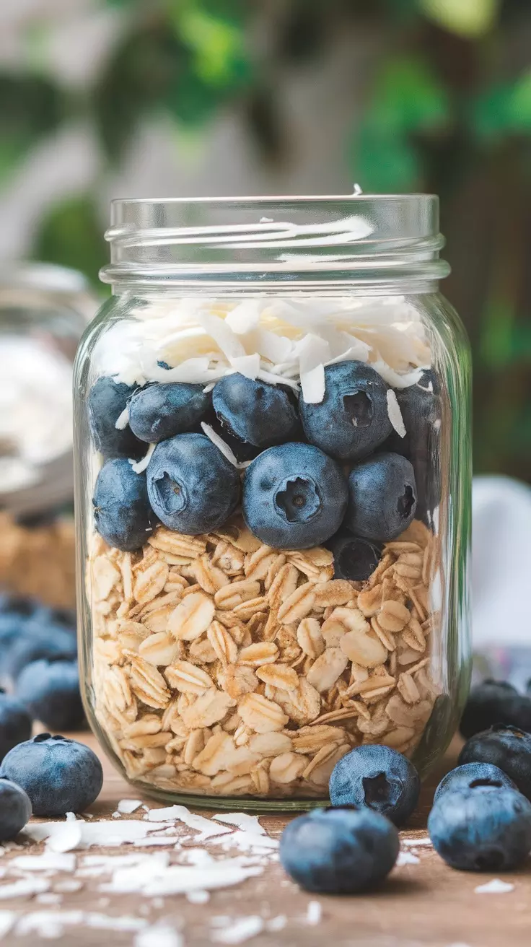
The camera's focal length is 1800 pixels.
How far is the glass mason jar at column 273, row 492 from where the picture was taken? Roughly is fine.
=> 347 mm
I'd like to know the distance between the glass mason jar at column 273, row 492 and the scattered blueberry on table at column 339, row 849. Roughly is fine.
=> 70 mm
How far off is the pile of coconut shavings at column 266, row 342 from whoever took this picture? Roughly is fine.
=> 356 mm
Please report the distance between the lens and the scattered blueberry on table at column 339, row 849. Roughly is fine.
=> 321 mm
